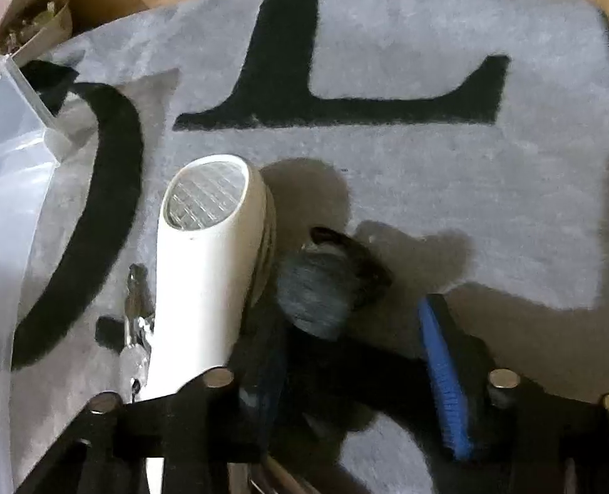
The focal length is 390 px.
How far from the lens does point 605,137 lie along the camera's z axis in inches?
5.38

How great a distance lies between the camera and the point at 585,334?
0.109 meters

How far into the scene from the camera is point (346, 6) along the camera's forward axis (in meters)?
0.206

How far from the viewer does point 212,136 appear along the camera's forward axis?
0.186 m

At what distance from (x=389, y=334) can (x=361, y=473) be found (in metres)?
0.049

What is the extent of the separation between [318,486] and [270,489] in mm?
16

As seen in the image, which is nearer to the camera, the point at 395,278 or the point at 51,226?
the point at 395,278

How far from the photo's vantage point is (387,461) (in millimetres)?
109

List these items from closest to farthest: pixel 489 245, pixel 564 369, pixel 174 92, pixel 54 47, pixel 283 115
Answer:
pixel 564 369, pixel 489 245, pixel 283 115, pixel 174 92, pixel 54 47

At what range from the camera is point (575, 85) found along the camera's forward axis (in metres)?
0.150

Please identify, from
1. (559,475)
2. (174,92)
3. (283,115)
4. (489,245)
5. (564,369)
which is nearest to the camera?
(559,475)

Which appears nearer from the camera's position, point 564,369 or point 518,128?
point 564,369

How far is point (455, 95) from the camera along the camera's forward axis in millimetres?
166

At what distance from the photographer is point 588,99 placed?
14.6cm

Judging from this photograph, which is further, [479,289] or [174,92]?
[174,92]

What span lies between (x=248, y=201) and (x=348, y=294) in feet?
0.156

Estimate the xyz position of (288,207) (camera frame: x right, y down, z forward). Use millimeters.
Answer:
(-7, -16, 159)

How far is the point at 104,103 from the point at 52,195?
71 millimetres

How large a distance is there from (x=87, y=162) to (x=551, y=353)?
0.808 ft

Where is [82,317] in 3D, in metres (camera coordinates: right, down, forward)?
(-0.104, 0.034, 0.157)

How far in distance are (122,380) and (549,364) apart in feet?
0.529

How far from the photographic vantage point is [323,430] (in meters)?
0.118

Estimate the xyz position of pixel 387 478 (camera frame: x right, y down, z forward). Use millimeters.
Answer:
(24, 75, 107)
